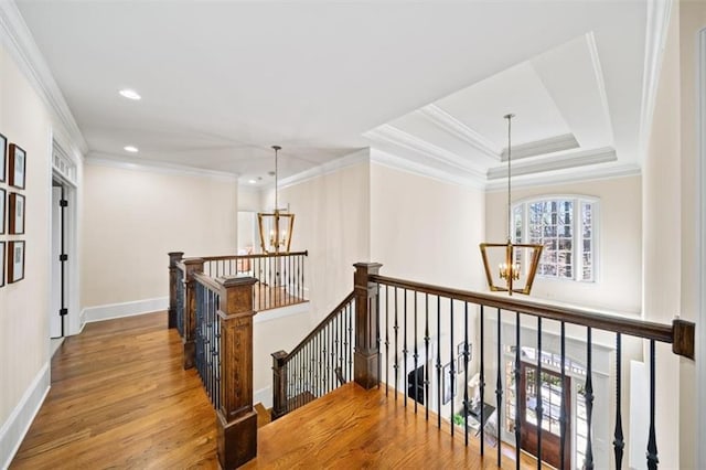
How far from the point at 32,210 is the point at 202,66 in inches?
70.4

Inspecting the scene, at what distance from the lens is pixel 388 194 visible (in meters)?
4.50

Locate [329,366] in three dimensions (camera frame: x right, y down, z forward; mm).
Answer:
(-345, 1915, 4082)

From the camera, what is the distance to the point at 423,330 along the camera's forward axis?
16.9ft

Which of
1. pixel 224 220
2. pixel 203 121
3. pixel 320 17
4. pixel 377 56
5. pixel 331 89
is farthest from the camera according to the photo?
pixel 224 220

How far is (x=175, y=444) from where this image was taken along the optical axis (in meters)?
1.96

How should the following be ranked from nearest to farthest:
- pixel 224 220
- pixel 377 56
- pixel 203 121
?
pixel 377 56 < pixel 203 121 < pixel 224 220

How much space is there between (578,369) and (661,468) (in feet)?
14.4

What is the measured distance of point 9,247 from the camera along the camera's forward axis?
6.08 feet

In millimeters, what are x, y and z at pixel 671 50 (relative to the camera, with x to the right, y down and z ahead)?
(1563, -908, 1380)

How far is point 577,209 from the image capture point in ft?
17.7

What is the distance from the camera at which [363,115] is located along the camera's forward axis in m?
3.10

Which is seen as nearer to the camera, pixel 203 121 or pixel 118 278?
pixel 203 121

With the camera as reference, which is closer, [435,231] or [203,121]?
[203,121]

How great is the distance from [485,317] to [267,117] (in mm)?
6194

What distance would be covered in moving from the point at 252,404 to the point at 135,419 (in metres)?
1.18

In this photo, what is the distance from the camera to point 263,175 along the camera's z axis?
21.3ft

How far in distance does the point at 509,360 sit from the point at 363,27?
22.7ft

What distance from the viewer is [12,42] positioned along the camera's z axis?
184cm

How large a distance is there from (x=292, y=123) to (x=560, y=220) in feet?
18.1

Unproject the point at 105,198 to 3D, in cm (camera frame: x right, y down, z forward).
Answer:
(-412, -62, 468)

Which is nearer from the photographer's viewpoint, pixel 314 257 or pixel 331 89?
pixel 331 89

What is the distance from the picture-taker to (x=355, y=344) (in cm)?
262
